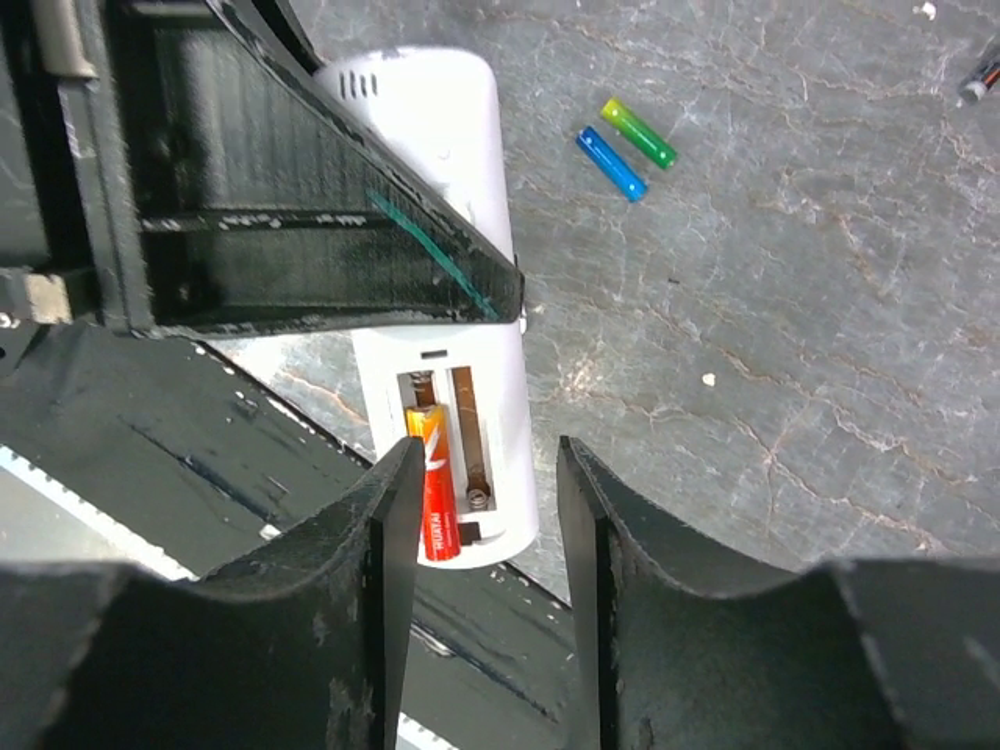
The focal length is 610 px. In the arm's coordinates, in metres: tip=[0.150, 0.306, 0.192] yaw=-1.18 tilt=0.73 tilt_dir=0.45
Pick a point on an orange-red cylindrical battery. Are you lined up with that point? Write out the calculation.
Orange-red cylindrical battery: pixel (425, 421)
Spot straight below the gripper: (491, 433)
Offset right in the picture: about -0.017 m
Offset up in the picture: about 0.005 m
Picture right, in the arm's axes = (cos(yaw), sin(yaw)) = (cos(-1.18), sin(-1.18)) = (0.381, -0.925)
Picture up, in the arm's axes = (-sin(yaw), cos(yaw)) = (0.925, 0.381)
Move = offset right * picture right + offset up * picture up = -0.017 * (0.381, -0.925) + 0.005 * (0.925, 0.381) = (-0.002, 0.018) m
Target = tip + move = (0.150, 0.306) + (-0.002, 0.018) = (0.148, 0.324) m
Length of the move = sqrt((-0.002)^2 + 0.018^2) = 0.018 m
Lined up (within 0.02 m)? 0.018 < 0.02, so yes
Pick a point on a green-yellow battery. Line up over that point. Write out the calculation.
Green-yellow battery: pixel (616, 113)
Spot straight below the gripper: (491, 433)
Offset right in the picture: about 0.054 m
Offset up in the picture: about 0.121 m
Picture right, in the arm's axes = (cos(yaw), sin(yaw)) = (cos(-1.18), sin(-1.18)) = (0.381, -0.925)
Picture up, in the arm's axes = (-sin(yaw), cos(yaw)) = (0.925, 0.381)
Move = offset right * picture right + offset up * picture up = 0.054 * (0.381, -0.925) + 0.121 * (0.925, 0.381) = (0.132, -0.004) m
Target = tip + move = (0.150, 0.306) + (0.132, -0.004) = (0.282, 0.302) m
Length of the move = sqrt(0.132^2 + (-0.004)^2) = 0.132 m
Lined up already (within 0.02 m)? 0.132 >= 0.02, so no
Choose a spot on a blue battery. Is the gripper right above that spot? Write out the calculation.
Blue battery: pixel (596, 147)
Spot straight below the gripper: (491, 433)
Offset right in the picture: about 0.044 m
Offset up in the picture: about 0.105 m
Picture right, in the arm's axes = (cos(yaw), sin(yaw)) = (cos(-1.18), sin(-1.18)) = (0.381, -0.925)
Picture up, in the arm's axes = (-sin(yaw), cos(yaw)) = (0.925, 0.381)
Move = offset right * picture right + offset up * picture up = 0.044 * (0.381, -0.925) + 0.105 * (0.925, 0.381) = (0.114, -0.001) m
Target = tip + move = (0.150, 0.306) + (0.114, -0.001) = (0.264, 0.305) m
Length of the move = sqrt(0.114^2 + (-0.001)^2) = 0.114 m
Lined up (within 0.02 m)? 0.114 >= 0.02, so no
